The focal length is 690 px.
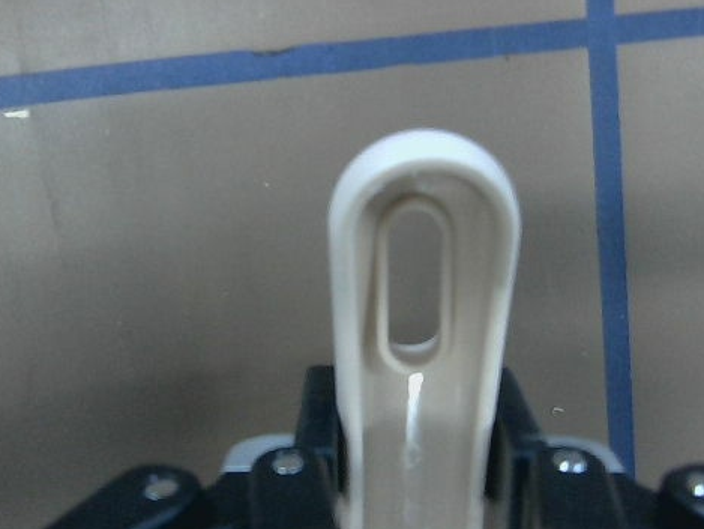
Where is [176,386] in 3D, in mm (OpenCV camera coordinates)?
(-61, 43, 244)

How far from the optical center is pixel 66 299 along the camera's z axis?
9.35 inches

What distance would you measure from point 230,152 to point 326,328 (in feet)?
0.226

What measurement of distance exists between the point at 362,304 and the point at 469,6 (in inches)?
5.27

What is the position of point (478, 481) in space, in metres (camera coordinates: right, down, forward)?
(0.026, 0.045, 0.146)

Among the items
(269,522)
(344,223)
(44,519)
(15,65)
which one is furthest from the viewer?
(44,519)

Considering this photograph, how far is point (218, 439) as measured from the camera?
248mm

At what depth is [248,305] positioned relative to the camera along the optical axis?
0.242 metres

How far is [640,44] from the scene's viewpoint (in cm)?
23.6

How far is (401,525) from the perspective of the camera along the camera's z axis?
16.5 cm

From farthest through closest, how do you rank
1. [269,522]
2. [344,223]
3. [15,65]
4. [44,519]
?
[44,519] > [15,65] > [344,223] > [269,522]

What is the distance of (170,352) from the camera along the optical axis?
24.2 centimetres

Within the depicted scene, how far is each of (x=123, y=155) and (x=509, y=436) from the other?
16.3 cm

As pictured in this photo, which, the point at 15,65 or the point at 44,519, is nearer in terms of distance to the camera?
the point at 15,65

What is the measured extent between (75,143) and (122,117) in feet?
0.058

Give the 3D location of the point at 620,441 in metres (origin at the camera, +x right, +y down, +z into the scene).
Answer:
(0.099, 0.065, 0.256)

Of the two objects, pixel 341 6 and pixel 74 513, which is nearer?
pixel 74 513

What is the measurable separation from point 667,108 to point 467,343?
0.144 metres

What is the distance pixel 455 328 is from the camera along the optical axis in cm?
15.3

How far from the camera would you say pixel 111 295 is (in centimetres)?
23.8

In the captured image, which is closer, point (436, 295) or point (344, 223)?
point (344, 223)

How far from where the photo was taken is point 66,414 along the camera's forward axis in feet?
0.796

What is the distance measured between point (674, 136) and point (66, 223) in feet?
0.693
